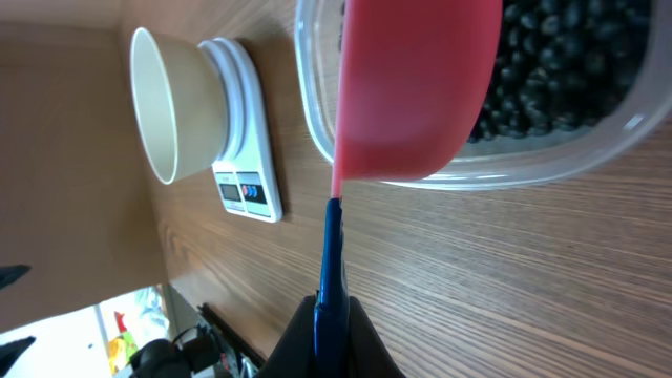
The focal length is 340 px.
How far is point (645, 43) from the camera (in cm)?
10.4
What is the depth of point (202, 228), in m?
0.682
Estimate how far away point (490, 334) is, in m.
0.220
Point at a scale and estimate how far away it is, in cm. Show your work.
Position in the image: (244, 172)
Opposite edges: (221, 38), (252, 217)
Span in pixels = sqrt((252 - 221)^2 + (217 - 38)^2) = 182 px
Real span ≈ 21.3 cm
Depth = focal length * real span / span in pixels = 340 * 21.3 / 182 = 39.8 cm
